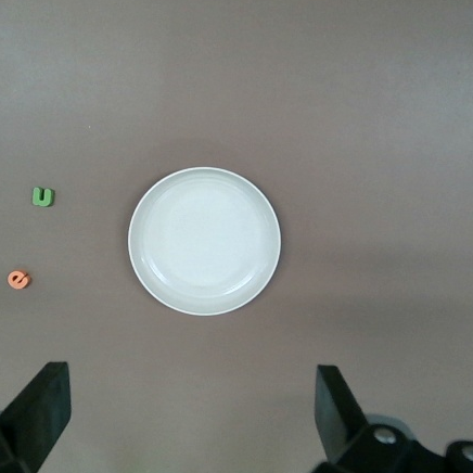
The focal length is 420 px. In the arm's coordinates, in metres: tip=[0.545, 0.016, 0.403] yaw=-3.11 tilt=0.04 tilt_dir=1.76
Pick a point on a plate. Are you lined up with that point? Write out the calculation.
Plate: at (205, 237)
Spot straight below the gripper: (210, 219)
Offset right in the picture ≈ -0.008 m
Offset up in the picture ≈ -0.024 m
Picture right, in the arm's axes = (cos(yaw), sin(yaw)) = (cos(-3.11), sin(-3.11)) = (-1.000, -0.032)
Picture up, in the arm's axes = (-sin(yaw), cos(yaw)) = (0.032, -1.000)
Move = offset right · picture right + offset up · picture up = -0.008 · (-1.000, -0.032) + (-0.024) · (0.032, -1.000) = (0.007, 0.024) m
New position = tip + move = (0.545, 0.016) + (0.007, 0.024) = (0.552, 0.040) m
Distance to move = √(0.007² + 0.024²) = 0.025 m
Lined up (within 0.02 m)? 0.025 ≥ 0.02, so no
